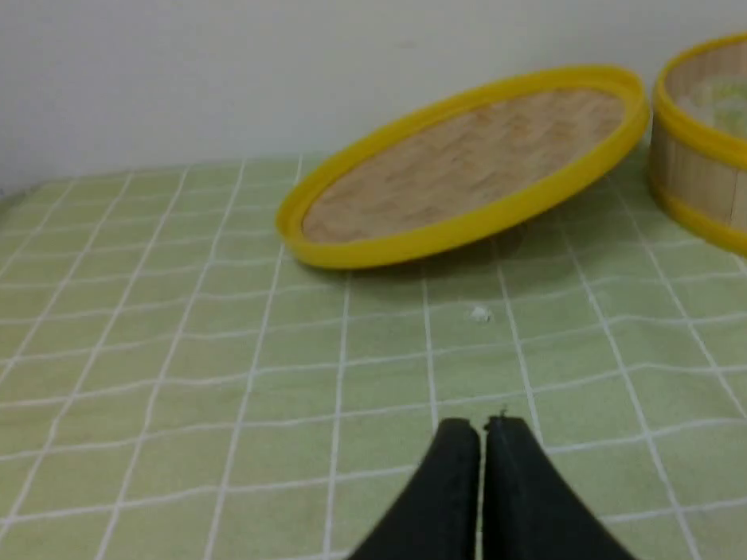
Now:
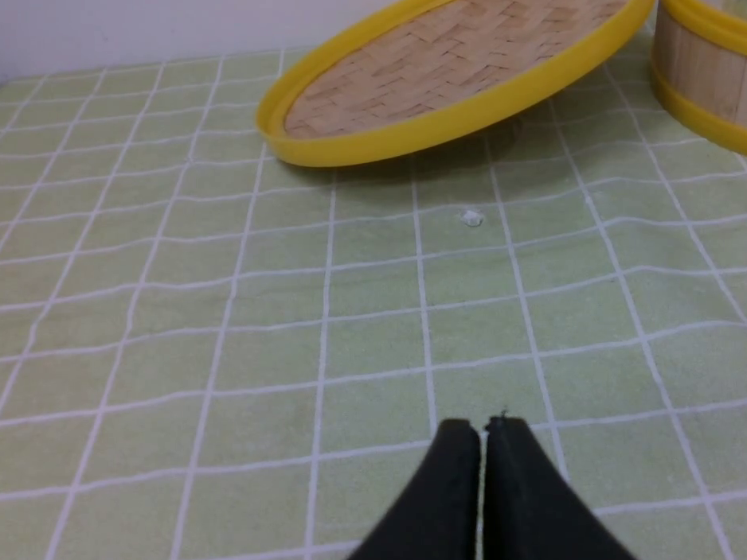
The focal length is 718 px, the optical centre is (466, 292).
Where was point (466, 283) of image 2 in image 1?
[474, 379]
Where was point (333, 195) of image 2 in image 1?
[347, 292]
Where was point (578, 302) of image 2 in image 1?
[584, 399]
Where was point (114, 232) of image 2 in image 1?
[136, 329]
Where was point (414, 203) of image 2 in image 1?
[424, 300]
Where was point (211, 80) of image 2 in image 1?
[233, 184]
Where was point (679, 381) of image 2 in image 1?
[684, 478]
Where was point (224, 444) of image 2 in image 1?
[237, 540]
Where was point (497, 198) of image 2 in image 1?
[504, 295]
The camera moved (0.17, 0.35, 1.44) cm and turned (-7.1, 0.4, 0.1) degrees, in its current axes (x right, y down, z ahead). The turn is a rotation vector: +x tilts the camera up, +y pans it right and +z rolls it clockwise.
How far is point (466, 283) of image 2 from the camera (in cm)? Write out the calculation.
Same point in image 1: (474, 379)
Lens distortion: small
Without the rotation = (474, 379) rotated by (7.1, -0.4, -0.1) degrees = (469, 290)
Shift in y = 290 - 283 = 7 px, too small to triangulate
Estimated depth ≈ 35.7 cm
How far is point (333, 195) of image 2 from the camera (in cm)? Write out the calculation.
Same point in image 1: (347, 292)
Lens distortion: small
Without the rotation = (347, 292) rotated by (7.1, -0.4, -0.1) degrees = (341, 203)
Shift in x = 341 - 333 = 8 px, too small to triangulate
Estimated depth ≈ 42.3 cm
